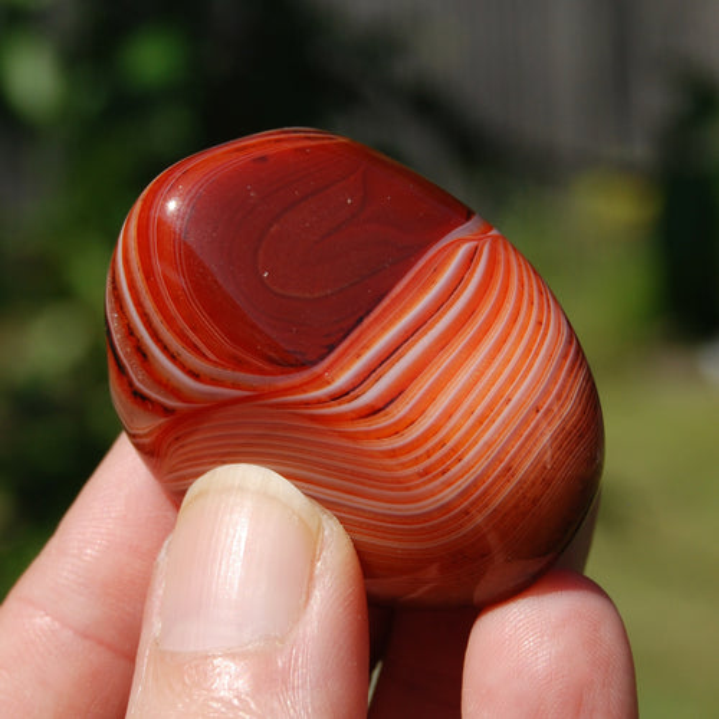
Q: Find the distance between the red banded agate stone located at column 357, row 358 and the surface at column 433, row 514. (in cm) Leave out the unit.
A: 1.6
Q: So how far away from us is the surface at column 17, row 598 in this picture? (in cm) Leave out the unit.
A: 18.1
Q: What's the camera depth reading for the red banded agate stone located at column 357, row 358? (in cm) Leave out the unit.
A: 14.5
Q: Say the depth of the surface at column 255, row 174. (in cm) Leave out the unit.
A: 14.9
Q: how far away is the surface at column 312, row 411 from the camera in this shot
(in cm) Leave out the unit.
A: 14.5
Q: please estimate depth for the surface at column 433, row 514
(in cm) Leave out the unit.
A: 14.5
Q: Based on this photo, what's the distance between the surface at column 312, row 411 and the surface at column 17, row 598? (in cm) Leave out the unit.
A: 5.4
